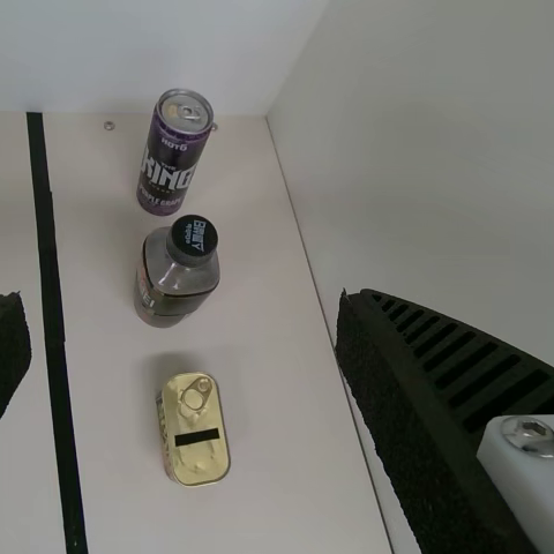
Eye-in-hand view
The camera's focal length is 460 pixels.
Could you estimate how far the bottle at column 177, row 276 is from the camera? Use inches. 15.0 in
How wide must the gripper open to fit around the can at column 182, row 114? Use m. 0.052 m
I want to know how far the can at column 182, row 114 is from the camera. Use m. 0.422 m
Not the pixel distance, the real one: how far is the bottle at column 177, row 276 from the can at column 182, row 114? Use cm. 15.6 cm
